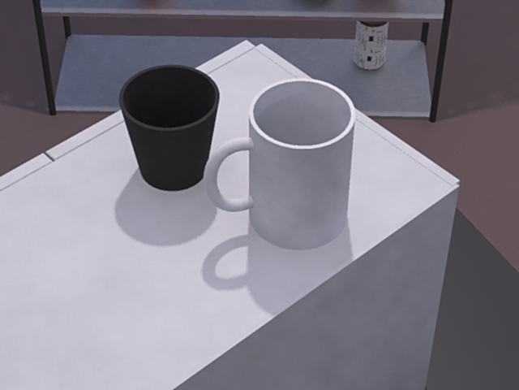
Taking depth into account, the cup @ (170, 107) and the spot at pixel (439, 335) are 40 centimetres apart.
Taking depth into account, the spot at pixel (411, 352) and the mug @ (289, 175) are 30 centimetres apart.
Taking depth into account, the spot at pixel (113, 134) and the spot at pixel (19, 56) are 172 centimetres apart.
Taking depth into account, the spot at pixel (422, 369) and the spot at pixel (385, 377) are 7 centimetres apart.
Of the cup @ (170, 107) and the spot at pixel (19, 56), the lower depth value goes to the cup @ (170, 107).
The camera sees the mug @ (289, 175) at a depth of 89 centimetres.
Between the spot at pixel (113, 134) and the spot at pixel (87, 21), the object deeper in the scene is the spot at pixel (87, 21).
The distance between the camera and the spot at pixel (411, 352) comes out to 111 centimetres.
